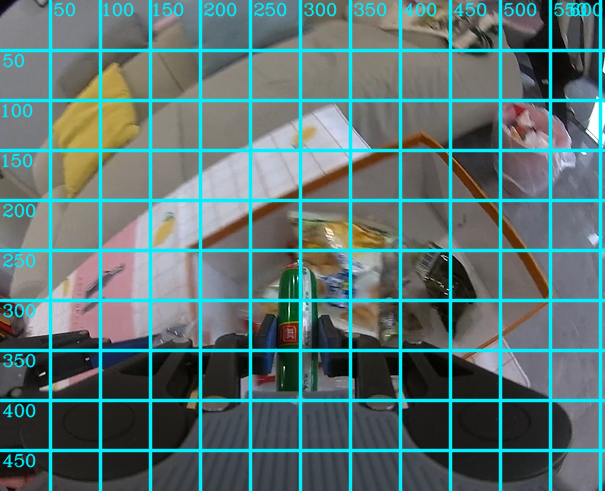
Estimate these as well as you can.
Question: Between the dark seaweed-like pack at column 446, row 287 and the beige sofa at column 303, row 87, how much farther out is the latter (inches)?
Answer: 12.8 inches.

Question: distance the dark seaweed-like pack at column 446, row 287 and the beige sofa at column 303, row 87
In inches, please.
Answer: 21.7 inches.

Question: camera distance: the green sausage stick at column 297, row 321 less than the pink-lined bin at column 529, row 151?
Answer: Yes.

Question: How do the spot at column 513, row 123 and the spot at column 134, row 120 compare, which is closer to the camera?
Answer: The spot at column 513, row 123.

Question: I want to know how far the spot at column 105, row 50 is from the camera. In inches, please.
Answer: 29.9 inches.

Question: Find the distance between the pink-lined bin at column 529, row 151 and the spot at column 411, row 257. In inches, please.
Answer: 21.7 inches.

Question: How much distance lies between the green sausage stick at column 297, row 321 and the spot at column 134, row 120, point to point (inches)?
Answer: 42.8 inches.

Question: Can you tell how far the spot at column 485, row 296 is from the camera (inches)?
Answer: 10.5 inches.

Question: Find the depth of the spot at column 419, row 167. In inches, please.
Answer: 11.9 inches.

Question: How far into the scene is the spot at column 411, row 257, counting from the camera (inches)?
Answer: 11.2 inches.

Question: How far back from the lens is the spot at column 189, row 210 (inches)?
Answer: 20.5 inches.

